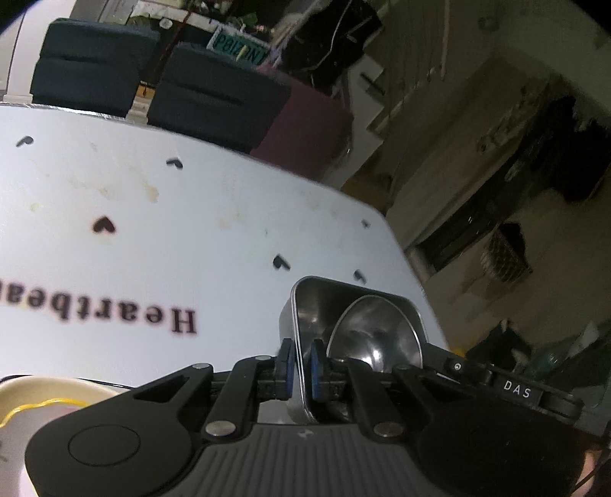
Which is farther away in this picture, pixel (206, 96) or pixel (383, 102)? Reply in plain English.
Pixel (383, 102) is the farther one.

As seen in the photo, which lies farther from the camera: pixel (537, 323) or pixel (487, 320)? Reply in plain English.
That would be pixel (487, 320).

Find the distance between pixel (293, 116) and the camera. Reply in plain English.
Roughly 1.50 metres from the viewpoint.

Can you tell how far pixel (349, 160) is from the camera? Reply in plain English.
Maybe 2.15 metres.

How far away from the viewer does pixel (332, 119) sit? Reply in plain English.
Roughly 1.62 metres.

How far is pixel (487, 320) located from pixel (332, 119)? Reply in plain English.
Roughly 1.80 metres.

